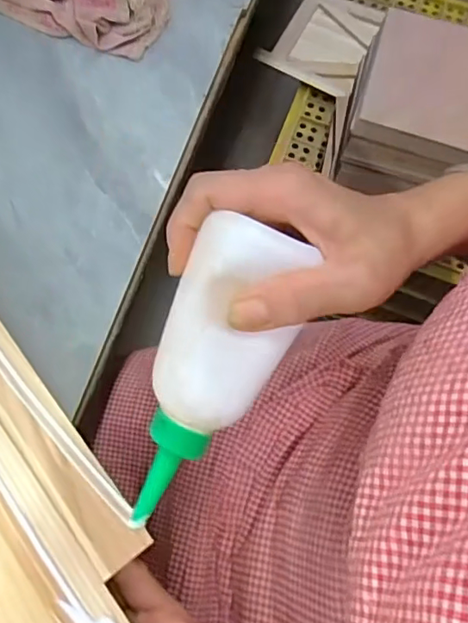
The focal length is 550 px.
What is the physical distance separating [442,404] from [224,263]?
0.340 feet

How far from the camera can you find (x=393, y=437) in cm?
23.8

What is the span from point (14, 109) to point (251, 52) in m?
0.589

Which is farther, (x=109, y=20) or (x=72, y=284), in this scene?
(x=109, y=20)

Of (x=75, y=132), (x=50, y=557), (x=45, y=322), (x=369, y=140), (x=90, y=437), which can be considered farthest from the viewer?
(x=369, y=140)

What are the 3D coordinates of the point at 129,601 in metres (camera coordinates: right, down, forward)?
(-0.054, 0.146, 0.293)

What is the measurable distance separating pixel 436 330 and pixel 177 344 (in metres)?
0.115

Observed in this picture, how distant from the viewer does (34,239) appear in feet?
1.283

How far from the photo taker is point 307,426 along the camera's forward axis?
416mm

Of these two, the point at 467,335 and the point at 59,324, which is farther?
the point at 59,324

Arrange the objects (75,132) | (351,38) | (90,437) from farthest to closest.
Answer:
1. (351,38)
2. (90,437)
3. (75,132)

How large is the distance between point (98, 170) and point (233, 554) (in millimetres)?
299

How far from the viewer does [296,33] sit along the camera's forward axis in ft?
3.051

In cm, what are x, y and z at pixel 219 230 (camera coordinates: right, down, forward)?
(-0.7, -3.7, 24.7)

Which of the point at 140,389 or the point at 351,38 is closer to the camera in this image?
the point at 140,389

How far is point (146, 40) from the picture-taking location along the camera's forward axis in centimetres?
44.6

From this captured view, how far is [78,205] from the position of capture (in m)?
0.402

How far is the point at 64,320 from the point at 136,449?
147 mm

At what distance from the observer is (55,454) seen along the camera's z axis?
0.925 feet

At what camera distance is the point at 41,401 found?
0.966ft

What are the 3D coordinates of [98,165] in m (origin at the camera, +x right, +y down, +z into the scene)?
(-0.106, -0.115, 0.411)

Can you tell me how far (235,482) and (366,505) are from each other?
206mm

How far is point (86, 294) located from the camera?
0.385 metres
